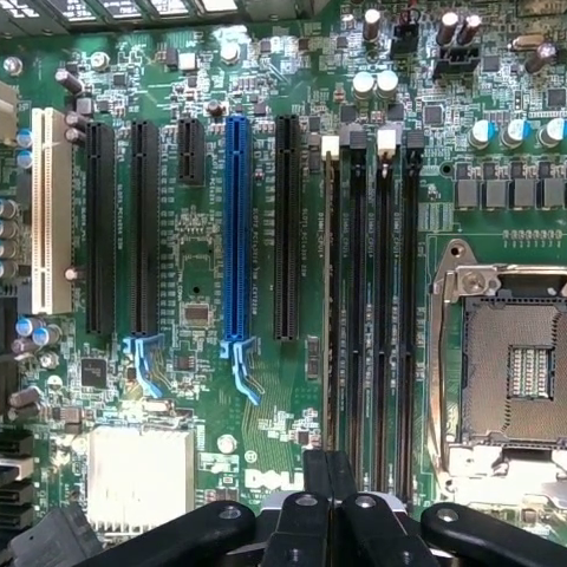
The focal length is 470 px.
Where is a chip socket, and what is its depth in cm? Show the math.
Pixel: (532, 351)
Edges: (531, 447), (535, 299)
Size in pixels = √((535 - 531)² + (447 - 299)²) = 148 px
Actual size ≈ 5.8 cm
Depth = focal length × actual size / size in pixels = 470 × 5.8 / 148 = 18.4 cm
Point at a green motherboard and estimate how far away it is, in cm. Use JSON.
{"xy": [440, 230], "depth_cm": 18.5}
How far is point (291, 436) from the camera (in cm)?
19.6
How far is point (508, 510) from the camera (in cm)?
18.5
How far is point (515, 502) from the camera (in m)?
0.172
